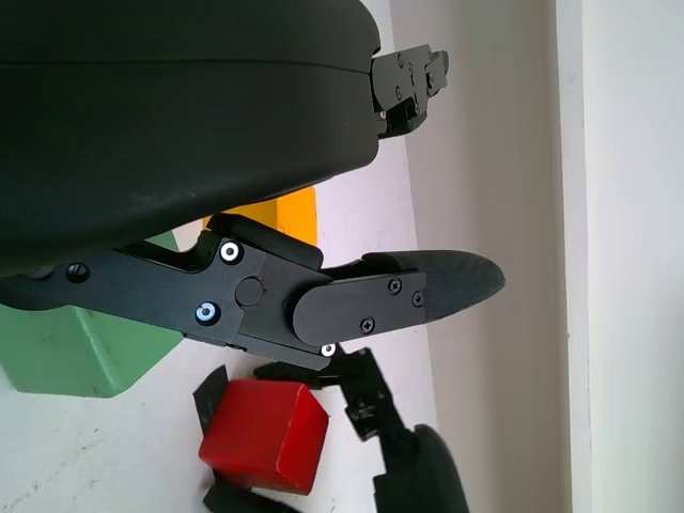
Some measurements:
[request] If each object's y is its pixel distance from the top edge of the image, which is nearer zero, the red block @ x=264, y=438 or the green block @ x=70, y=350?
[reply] The green block.
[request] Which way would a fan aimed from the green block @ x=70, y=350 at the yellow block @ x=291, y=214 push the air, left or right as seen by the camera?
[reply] Right.
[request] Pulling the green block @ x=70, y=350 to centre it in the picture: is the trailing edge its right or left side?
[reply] Left.
